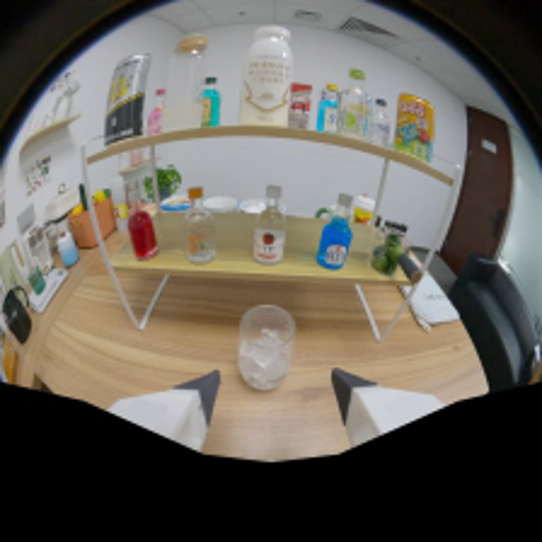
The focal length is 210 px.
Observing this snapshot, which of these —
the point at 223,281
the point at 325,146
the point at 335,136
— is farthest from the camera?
the point at 325,146

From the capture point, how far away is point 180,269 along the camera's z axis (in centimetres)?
25.7

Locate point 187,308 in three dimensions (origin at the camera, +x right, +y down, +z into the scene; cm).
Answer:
(-17.3, 7.5, 41.0)

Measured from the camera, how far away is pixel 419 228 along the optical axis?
2.164m

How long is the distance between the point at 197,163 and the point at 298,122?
40.82 inches

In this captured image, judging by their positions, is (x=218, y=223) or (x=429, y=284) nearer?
(x=218, y=223)

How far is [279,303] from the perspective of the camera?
1.454 feet

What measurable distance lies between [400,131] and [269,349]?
0.977ft

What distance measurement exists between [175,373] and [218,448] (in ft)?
0.470

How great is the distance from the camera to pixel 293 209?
2.085m

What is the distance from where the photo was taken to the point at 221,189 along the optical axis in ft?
6.400

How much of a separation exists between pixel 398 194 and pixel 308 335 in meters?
2.275

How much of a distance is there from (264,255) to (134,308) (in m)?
0.334

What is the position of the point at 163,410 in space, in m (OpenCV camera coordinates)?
(-0.047, 0.061, 0.069)

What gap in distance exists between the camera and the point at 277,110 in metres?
0.161

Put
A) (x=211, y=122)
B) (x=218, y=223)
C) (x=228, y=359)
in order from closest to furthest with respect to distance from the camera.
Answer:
(x=211, y=122)
(x=228, y=359)
(x=218, y=223)

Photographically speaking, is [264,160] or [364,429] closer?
[364,429]

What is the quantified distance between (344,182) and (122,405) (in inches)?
87.56

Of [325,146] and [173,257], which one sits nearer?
[173,257]

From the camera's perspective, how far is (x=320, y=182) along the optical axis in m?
1.910

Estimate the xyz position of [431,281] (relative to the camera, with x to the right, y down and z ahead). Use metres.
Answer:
(0.500, 0.029, 0.516)

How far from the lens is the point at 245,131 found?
0.162 metres

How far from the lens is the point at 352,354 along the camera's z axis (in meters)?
0.347
